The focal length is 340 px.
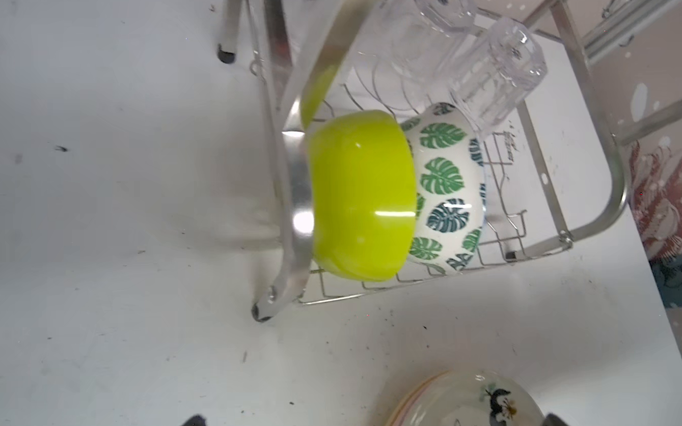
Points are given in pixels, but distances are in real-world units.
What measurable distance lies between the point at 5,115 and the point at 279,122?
0.225 metres

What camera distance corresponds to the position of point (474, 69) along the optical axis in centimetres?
30.7

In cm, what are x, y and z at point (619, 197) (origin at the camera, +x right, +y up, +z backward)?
(25.7, 1.4, -29.4)

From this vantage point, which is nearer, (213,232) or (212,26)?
(213,232)

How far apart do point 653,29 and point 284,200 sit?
81.6 cm

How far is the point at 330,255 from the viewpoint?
202 mm

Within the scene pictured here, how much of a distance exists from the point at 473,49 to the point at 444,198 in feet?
0.529

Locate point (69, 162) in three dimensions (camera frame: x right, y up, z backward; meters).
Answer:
(-0.194, 0.033, -0.269)

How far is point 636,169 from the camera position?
0.627 metres

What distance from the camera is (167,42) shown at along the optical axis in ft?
1.080

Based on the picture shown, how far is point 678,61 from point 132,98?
2.718 feet

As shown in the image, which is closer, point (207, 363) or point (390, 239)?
point (390, 239)

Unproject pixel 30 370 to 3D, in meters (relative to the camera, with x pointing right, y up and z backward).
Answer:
(-0.188, -0.091, -0.224)

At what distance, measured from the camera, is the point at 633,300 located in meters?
0.498

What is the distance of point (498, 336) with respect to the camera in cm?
37.1

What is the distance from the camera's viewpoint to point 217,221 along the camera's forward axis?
295mm

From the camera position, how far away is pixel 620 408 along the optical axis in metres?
0.412

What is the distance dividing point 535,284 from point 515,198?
112 mm

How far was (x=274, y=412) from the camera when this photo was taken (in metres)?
0.264

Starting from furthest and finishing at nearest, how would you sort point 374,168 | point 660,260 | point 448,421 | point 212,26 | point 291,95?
point 660,260
point 212,26
point 448,421
point 374,168
point 291,95

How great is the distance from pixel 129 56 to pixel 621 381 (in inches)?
26.34

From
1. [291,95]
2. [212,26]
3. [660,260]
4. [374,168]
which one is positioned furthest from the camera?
[660,260]

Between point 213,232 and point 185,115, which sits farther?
point 185,115
